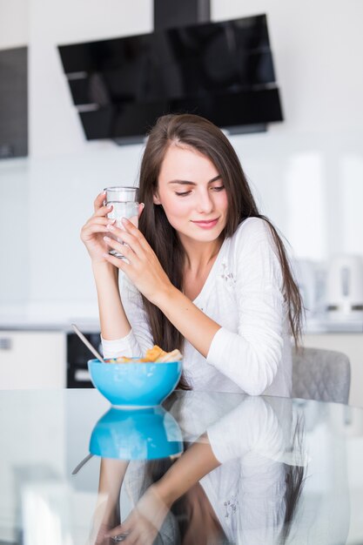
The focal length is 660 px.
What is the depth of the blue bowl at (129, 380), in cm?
108.5
